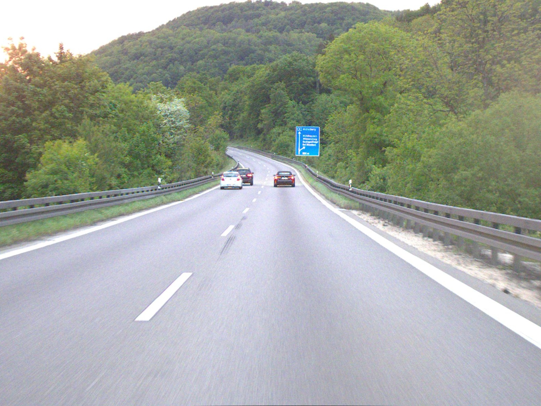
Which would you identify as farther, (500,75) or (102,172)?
(500,75)

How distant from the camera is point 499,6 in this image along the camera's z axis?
7611 centimetres

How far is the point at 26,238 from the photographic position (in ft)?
86.9

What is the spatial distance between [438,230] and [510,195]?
30.8m

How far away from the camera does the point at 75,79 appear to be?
238 ft

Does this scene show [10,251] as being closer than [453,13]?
Yes

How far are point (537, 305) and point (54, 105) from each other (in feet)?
208

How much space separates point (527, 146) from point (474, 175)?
241 inches

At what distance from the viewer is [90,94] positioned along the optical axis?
7347cm

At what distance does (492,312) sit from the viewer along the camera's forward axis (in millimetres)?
13516

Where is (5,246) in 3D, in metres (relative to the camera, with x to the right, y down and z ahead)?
(-5.58, 0.90, 24.52)

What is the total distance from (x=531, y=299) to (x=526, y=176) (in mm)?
47330

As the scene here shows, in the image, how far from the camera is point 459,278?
1789 cm

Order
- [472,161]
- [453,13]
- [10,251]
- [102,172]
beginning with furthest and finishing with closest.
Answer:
[453,13] > [472,161] > [102,172] > [10,251]

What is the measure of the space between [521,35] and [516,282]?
207 feet

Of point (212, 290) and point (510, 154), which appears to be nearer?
point (212, 290)

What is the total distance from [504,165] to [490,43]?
18.0 meters

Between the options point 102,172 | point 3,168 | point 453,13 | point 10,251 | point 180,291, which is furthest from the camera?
point 453,13

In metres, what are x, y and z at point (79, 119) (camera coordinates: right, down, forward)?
(-11.66, -5.03, 70.75)

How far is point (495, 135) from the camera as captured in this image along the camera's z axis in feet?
202

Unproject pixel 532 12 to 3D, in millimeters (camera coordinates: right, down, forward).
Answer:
(17418, -12583, 76769)

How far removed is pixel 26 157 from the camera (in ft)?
237

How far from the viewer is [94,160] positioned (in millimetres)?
55132
